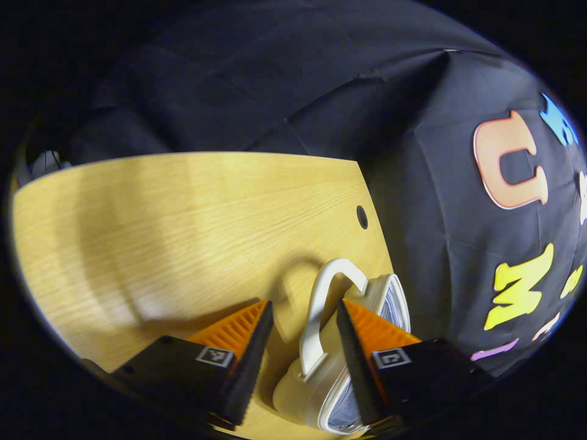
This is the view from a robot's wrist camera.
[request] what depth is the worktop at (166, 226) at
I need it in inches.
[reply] 3.8 in.
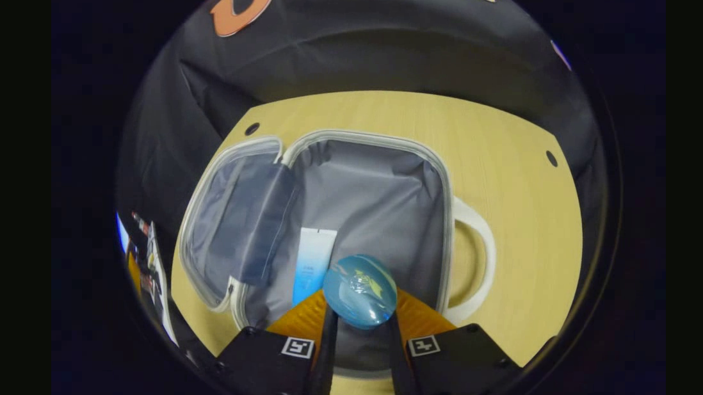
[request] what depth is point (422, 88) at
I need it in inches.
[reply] 18.9 in.
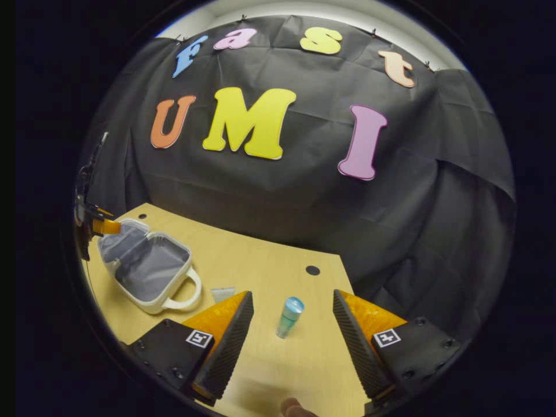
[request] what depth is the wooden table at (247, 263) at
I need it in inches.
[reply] 24.3 in.
